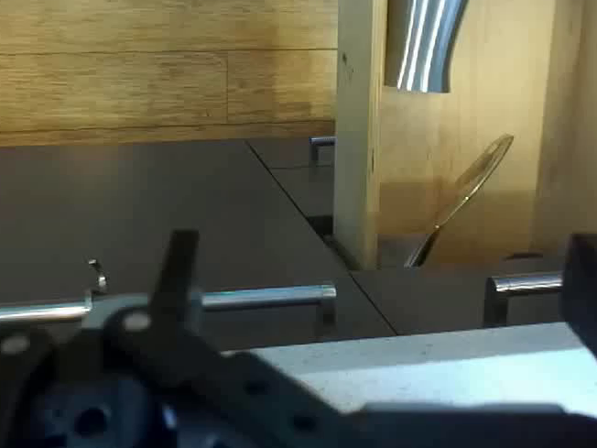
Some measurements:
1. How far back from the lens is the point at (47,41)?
Approx. 119.8 cm
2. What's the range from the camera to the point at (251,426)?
Approx. 8.6 cm
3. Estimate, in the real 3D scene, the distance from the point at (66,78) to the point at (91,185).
Approx. 40.0 cm
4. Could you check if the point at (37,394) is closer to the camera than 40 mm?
No
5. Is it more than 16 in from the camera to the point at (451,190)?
Yes
